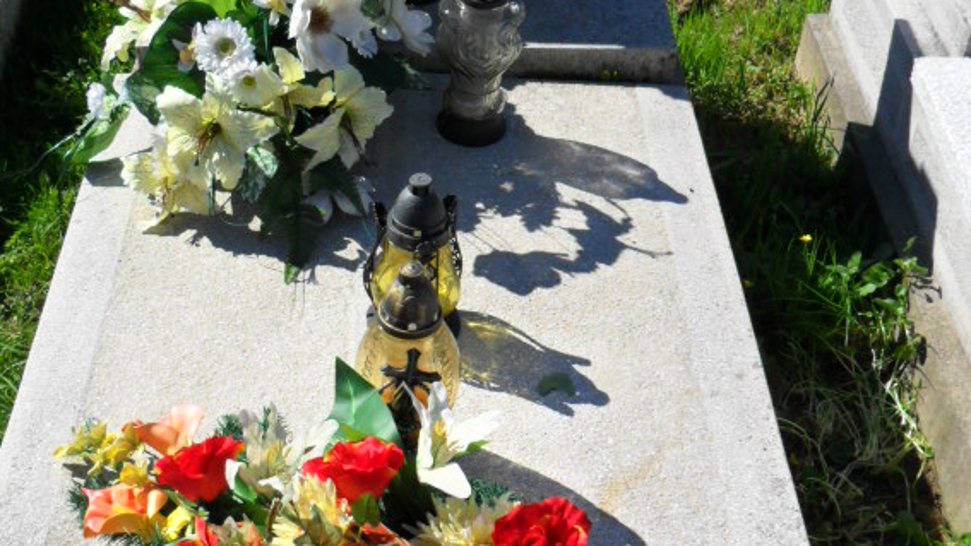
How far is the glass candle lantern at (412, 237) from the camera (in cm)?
177.5
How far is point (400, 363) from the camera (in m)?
1.533
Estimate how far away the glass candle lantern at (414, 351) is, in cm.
159.2
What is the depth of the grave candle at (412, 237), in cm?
177.5
